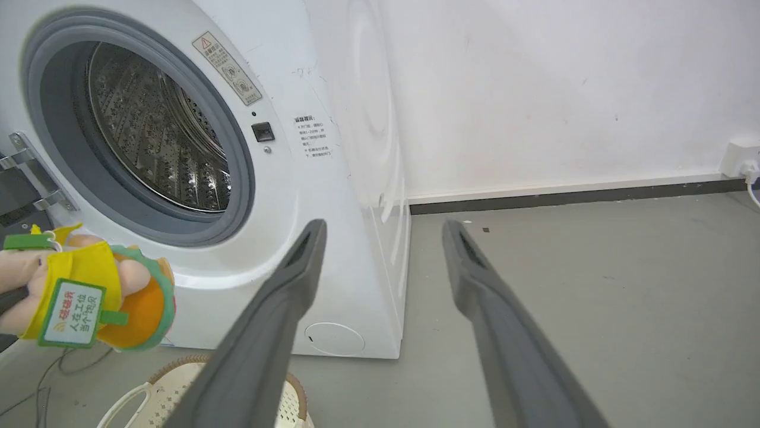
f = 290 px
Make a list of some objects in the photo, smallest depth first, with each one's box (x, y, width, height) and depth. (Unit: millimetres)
1. white plastic basket: [98, 355, 216, 73], 483 mm
2. white washing machine: [0, 0, 410, 358], 794 mm

